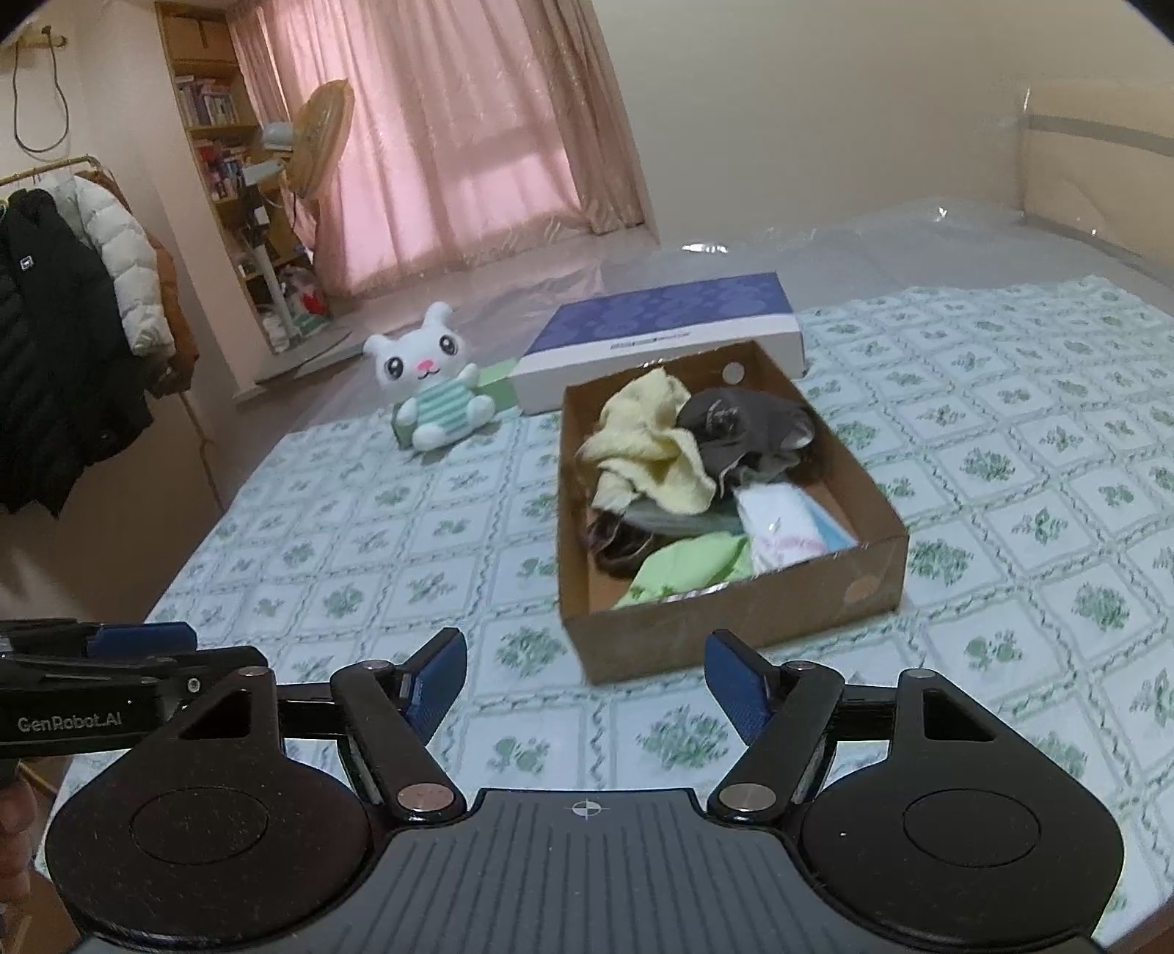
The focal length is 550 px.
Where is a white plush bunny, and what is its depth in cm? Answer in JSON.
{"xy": [425, 376], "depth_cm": 64.5}
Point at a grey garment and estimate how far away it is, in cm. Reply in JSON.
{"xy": [752, 435], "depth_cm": 40.4}
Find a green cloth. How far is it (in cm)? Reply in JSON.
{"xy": [715, 558], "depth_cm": 37.3}
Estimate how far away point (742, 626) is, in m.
0.310
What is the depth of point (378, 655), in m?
0.411
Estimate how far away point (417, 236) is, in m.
1.992
